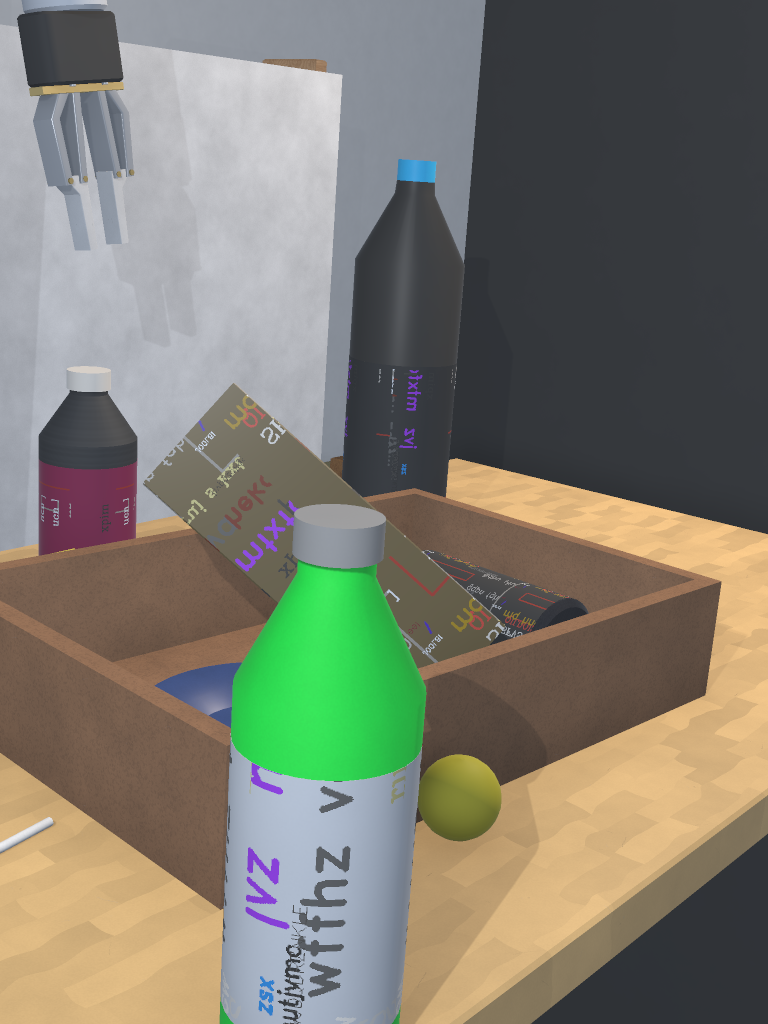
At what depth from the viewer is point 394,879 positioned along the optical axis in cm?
42.8

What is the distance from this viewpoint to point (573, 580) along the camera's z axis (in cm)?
84.5

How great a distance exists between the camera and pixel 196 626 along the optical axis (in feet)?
2.69

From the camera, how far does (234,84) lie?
1341 millimetres

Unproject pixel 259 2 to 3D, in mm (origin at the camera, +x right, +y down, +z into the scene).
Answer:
(-415, -1699, 4264)

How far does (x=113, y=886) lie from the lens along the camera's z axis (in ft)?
1.79

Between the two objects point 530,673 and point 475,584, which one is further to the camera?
point 475,584

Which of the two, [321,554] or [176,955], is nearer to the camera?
[321,554]

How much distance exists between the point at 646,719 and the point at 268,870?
0.39 metres

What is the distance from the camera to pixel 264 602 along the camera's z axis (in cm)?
85.6

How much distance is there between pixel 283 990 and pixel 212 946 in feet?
0.30

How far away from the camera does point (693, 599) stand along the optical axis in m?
0.76

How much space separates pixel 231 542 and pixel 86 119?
496 millimetres

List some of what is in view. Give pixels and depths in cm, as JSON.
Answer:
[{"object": "ball", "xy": [459, 797], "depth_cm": 58.4}]

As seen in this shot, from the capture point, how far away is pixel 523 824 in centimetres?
62.3

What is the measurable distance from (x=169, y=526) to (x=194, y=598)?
277 mm

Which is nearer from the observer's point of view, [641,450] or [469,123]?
[641,450]

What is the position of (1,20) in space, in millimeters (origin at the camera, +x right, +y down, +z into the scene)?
(-1051, -1350, 3513)
